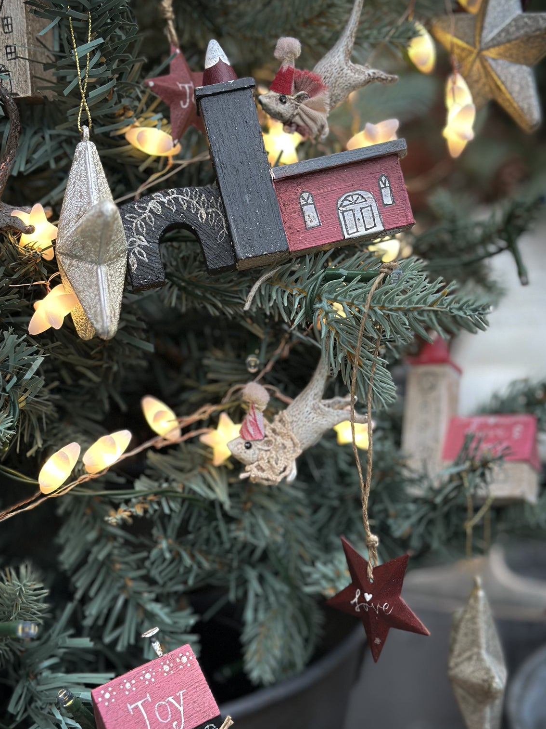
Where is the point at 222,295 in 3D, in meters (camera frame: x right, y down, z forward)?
(-0.03, -0.04, 0.37)

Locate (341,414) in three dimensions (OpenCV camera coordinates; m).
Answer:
(0.04, 0.03, 0.38)

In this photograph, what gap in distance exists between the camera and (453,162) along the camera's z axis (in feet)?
3.39

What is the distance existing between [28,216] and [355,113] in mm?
290

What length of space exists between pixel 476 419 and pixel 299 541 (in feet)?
0.54

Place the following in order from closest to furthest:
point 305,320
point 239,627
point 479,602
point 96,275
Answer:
point 96,275, point 305,320, point 479,602, point 239,627

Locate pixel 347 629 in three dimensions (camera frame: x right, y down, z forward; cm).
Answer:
(6, 20, 54)

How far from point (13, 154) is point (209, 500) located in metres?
0.22

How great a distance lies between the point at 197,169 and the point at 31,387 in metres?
0.17

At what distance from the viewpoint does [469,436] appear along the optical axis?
1.59 ft

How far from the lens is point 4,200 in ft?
1.45

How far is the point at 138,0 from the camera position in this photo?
465 mm

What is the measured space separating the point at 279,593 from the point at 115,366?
19cm

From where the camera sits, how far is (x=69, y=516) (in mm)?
424

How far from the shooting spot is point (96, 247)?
0.30m

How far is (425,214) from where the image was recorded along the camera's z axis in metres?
0.96

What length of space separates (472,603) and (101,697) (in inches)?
10.1

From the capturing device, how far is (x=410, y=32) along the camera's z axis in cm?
46

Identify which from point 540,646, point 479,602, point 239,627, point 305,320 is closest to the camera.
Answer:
point 305,320

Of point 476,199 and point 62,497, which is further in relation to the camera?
point 476,199

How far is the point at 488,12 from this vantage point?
1.44 feet

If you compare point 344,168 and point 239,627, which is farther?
point 239,627
